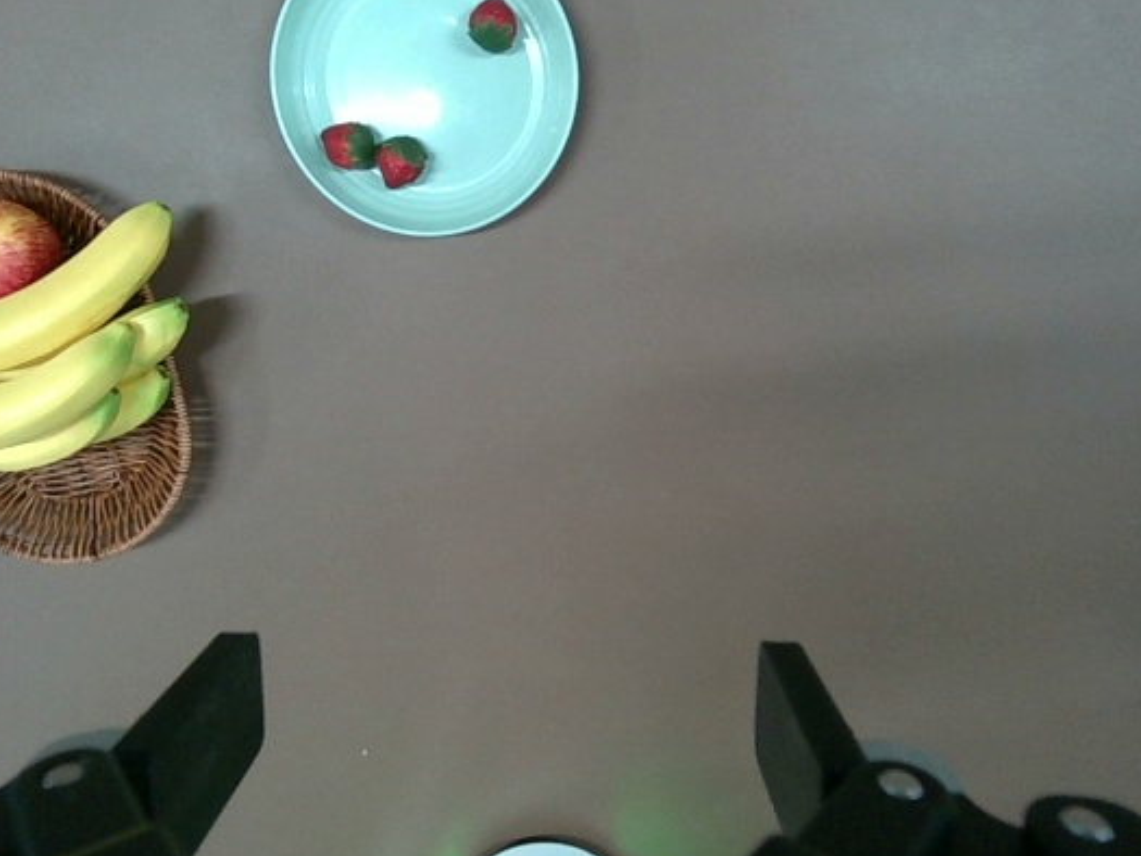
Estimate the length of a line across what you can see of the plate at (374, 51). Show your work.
Physical span ≈ 19.8 cm
Edges: (272, 92), (576, 58)
Apparent span = √((576 − 272)² + (92 − 58)²) = 306 px
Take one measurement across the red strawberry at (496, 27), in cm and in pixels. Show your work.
Physical span ≈ 3.2 cm
Edges: (475, 6), (512, 43)
Apparent span = √((512 − 475)² + (43 − 6)²) = 52 px
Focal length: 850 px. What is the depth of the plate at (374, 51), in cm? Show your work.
Depth = focal length × physical span / apparent span = 850 × 19.8 / 306 = 55.0 cm
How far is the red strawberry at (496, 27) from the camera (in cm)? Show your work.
Depth = focal length × physical span / apparent span = 850 × 3.2 / 52 = 52.3 cm
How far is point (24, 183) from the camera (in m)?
0.54
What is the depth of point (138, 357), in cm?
53.5
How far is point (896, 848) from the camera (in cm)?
9.3
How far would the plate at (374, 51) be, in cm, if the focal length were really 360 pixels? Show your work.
Depth = focal length × physical span / apparent span = 360 × 19.8 / 306 = 23.3 cm
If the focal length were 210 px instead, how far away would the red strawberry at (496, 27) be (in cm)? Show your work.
Depth = focal length × physical span / apparent span = 210 × 3.2 / 52 = 12.9 cm
